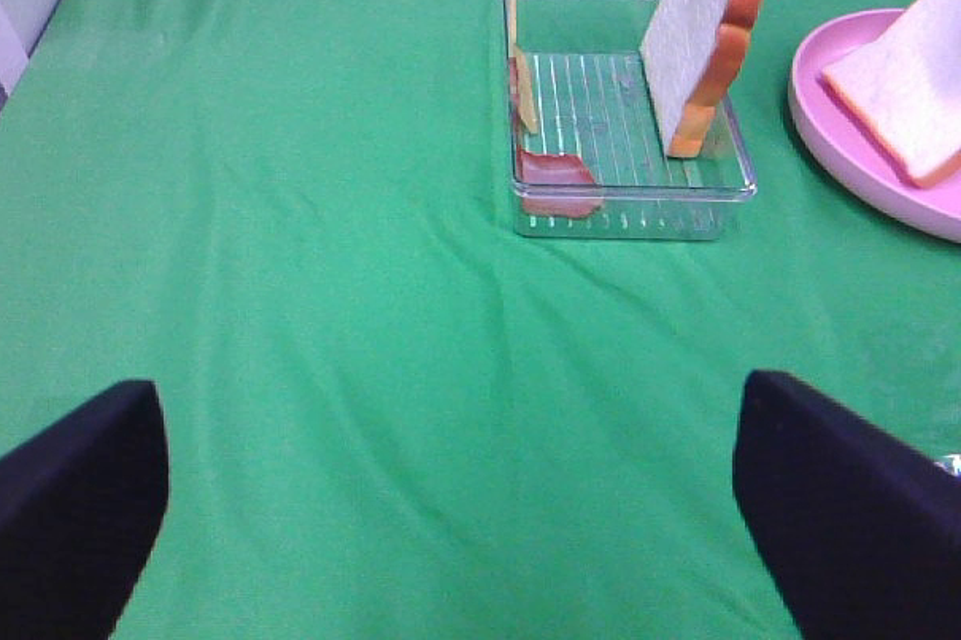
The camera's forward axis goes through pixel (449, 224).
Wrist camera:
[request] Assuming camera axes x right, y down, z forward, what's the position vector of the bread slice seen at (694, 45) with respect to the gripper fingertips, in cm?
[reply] (14.5, -13.7, 34.5)
